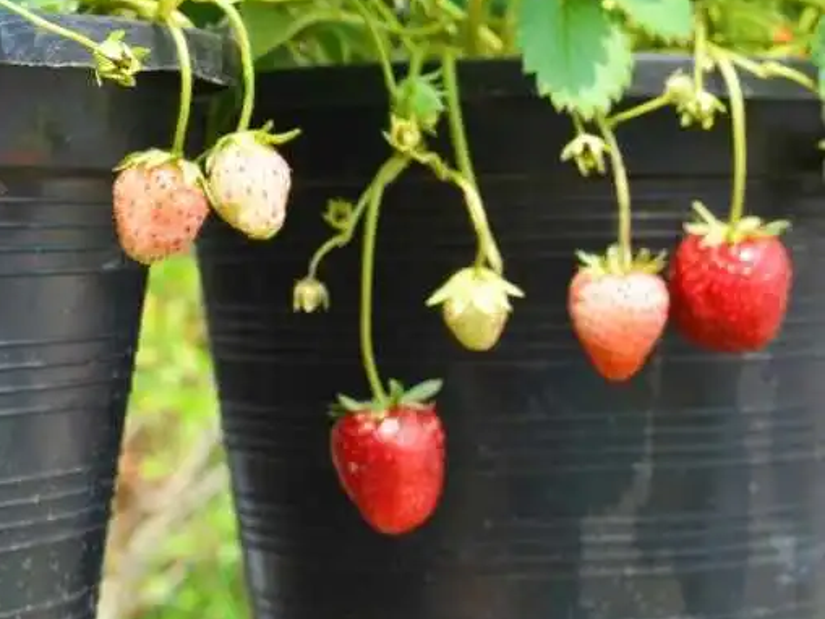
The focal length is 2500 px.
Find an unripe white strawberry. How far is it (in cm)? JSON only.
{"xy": [158, 204], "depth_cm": 52.0}
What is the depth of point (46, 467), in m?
0.573
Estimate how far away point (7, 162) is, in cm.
54.4
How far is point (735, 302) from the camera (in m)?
0.617
